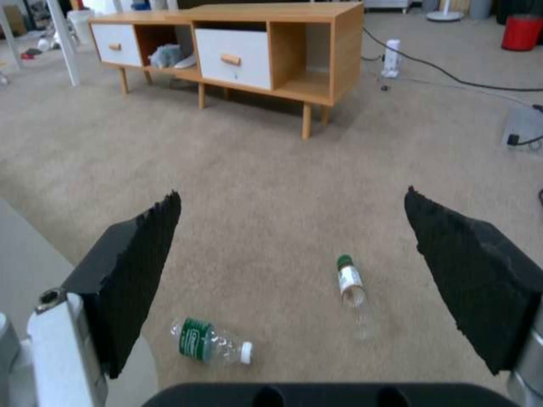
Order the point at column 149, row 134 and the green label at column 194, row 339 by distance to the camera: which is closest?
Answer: the green label at column 194, row 339
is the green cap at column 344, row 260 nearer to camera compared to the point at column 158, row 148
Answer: yes
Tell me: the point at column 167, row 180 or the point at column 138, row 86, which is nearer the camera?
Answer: the point at column 167, row 180
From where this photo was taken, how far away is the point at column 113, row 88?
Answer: ~206 cm
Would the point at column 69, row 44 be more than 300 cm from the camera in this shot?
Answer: no
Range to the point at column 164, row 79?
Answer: ~212 cm
